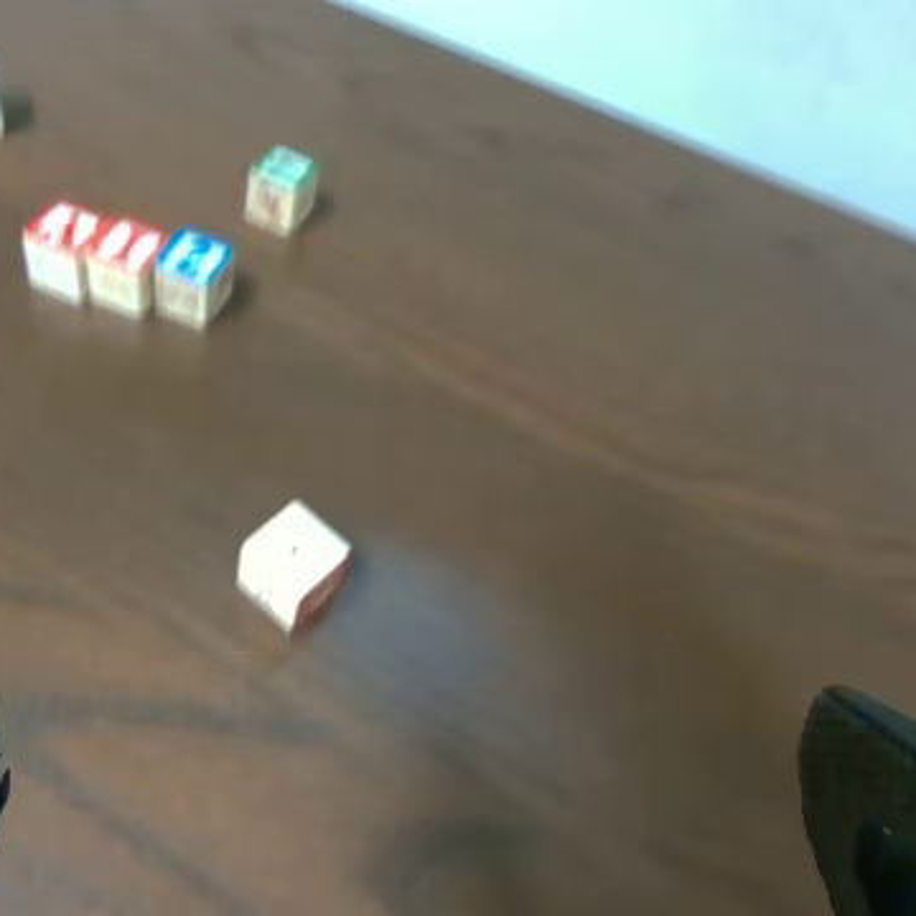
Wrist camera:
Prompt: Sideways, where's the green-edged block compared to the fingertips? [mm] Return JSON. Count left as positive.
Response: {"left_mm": 57}

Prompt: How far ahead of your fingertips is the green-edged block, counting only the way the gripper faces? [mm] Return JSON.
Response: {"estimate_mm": 405}

